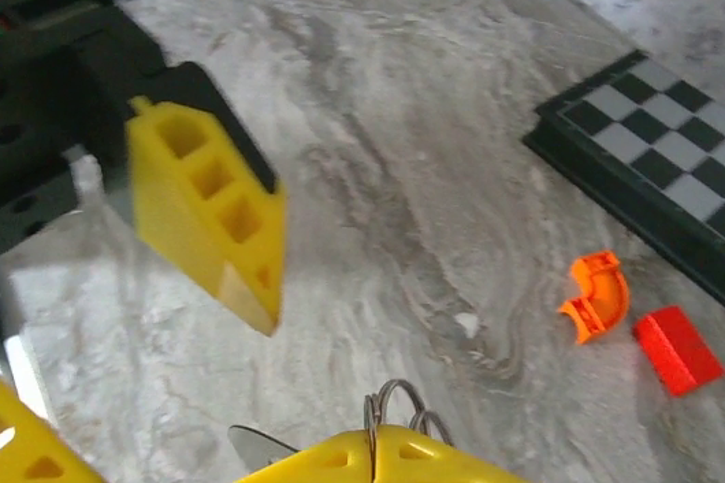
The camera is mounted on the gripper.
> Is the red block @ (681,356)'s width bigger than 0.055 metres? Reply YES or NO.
NO
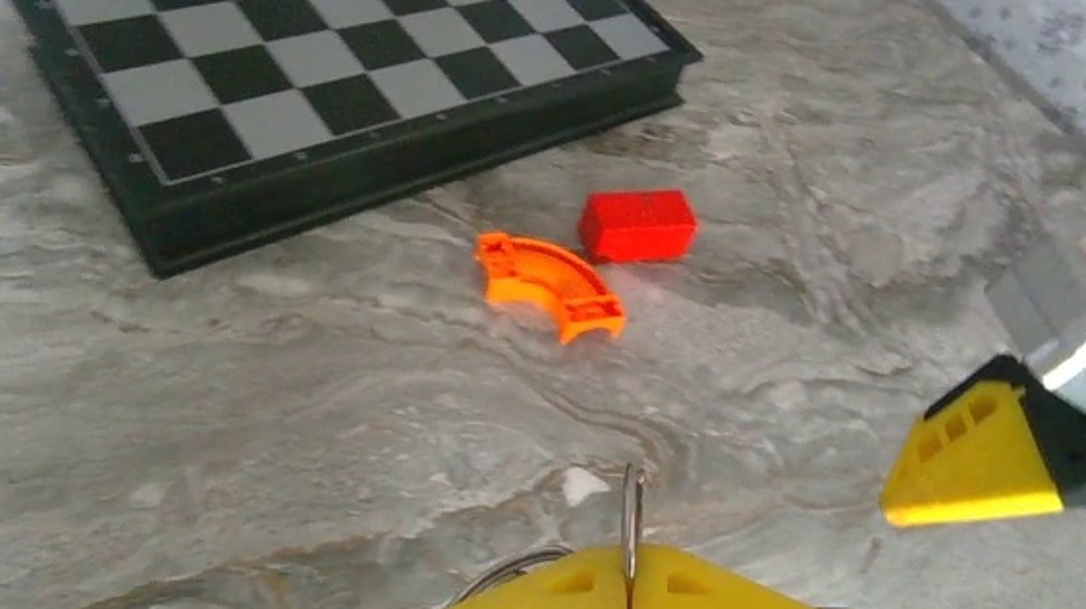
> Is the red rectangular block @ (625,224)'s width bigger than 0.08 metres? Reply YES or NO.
NO
